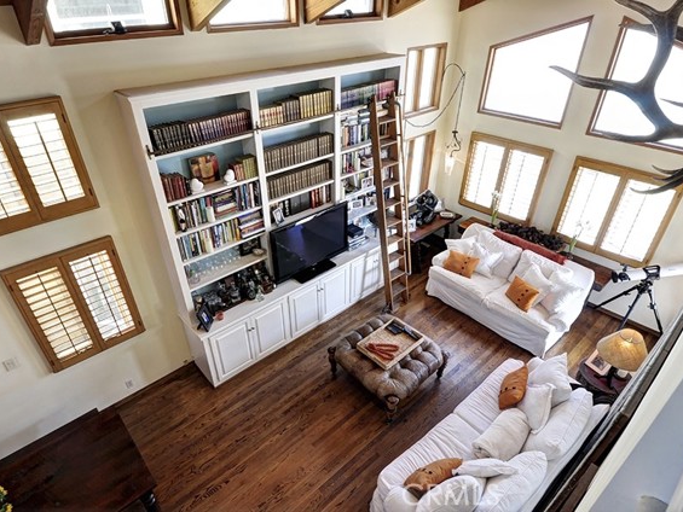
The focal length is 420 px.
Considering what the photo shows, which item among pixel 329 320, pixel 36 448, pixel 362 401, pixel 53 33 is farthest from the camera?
pixel 329 320

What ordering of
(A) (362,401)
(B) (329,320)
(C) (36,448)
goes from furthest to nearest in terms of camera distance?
(B) (329,320) → (A) (362,401) → (C) (36,448)

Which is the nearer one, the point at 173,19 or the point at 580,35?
the point at 173,19

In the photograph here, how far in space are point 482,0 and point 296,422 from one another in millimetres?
5608

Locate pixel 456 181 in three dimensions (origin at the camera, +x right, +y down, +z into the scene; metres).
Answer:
(1.85, -1.20, 6.86)

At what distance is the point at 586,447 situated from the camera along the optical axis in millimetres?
2924

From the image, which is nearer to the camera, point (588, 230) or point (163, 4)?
point (163, 4)

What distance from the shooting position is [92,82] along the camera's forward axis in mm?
3160

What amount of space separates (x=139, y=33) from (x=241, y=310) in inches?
107

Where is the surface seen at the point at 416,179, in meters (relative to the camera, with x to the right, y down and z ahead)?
(1.19, -1.23, 6.78)

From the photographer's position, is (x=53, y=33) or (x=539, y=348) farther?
(x=539, y=348)

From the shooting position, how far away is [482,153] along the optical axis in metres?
6.37

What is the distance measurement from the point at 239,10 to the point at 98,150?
5.93ft

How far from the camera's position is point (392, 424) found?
4301 mm

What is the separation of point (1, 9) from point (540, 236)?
613 centimetres

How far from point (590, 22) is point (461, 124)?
1997mm

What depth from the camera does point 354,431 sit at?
166 inches

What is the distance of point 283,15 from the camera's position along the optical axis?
4.13m

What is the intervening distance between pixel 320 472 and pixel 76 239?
300 centimetres

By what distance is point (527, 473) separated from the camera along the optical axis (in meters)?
2.94

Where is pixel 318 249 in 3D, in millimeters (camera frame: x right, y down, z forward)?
(-285, -81, 5102)

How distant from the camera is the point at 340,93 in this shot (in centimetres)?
466

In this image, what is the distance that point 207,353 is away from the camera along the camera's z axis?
4319 mm
